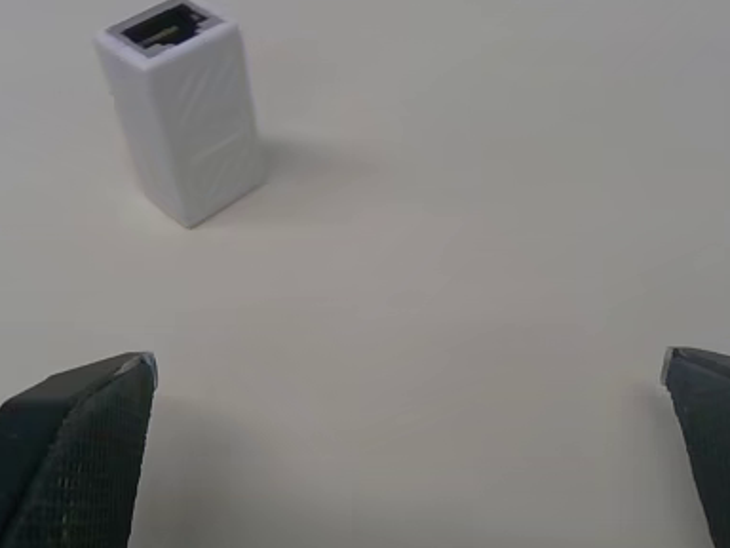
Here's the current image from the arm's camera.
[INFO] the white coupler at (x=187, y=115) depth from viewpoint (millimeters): 126
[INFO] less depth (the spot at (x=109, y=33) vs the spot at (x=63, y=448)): spot at (x=63, y=448)
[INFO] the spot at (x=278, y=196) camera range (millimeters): 147
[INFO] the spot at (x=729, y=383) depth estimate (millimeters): 85
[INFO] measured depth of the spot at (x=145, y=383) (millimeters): 96
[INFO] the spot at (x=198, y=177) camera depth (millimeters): 135
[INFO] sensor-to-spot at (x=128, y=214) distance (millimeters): 145
